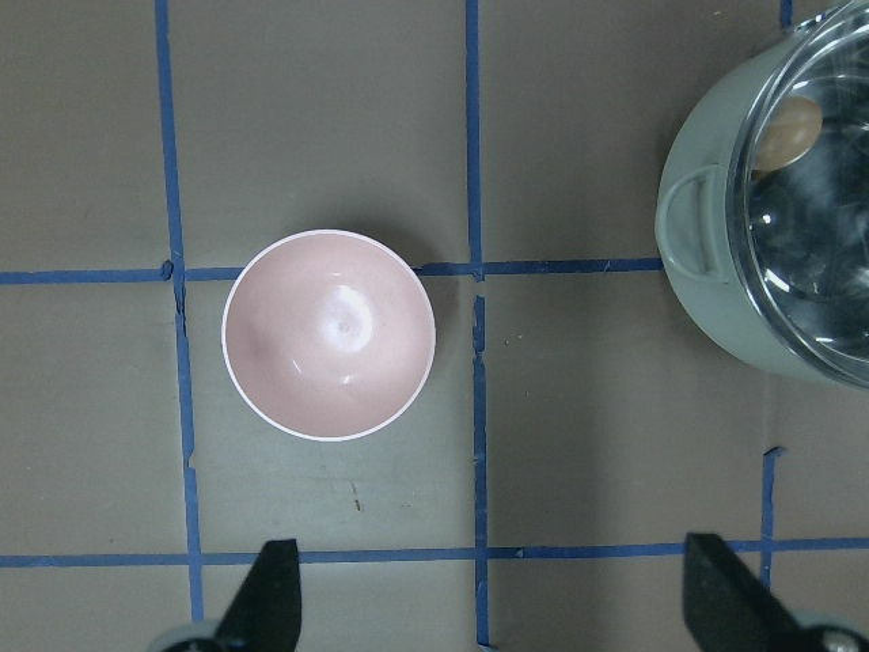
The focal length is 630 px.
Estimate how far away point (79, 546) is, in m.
0.526
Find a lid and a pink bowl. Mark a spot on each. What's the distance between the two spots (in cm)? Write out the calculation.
Lid: pixel (797, 197), depth ≈ 46.1 cm
Pink bowl: pixel (327, 336), depth ≈ 50.1 cm
Difference in the image plane ≈ 36.6 cm
Depth difference = 50.1 - 46.1 = 4.0 cm
Straight-line distance = √(difference in the image plane² + depth difference²) = √(36.6² + 4.0²) = 36.8 cm
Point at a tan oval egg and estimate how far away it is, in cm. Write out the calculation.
Position in the image: (792, 132)
Opposite edges: (772, 170), (807, 99)
Apparent size = √((807 - 772)² + (170 - 99)²) = 79 px
Actual size ≈ 5.2 cm
Distance = focal length × actual size / apparent size = 630 × 5.2 / 79 = 41.5 cm
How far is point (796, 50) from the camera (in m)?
0.362
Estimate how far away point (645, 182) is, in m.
0.498
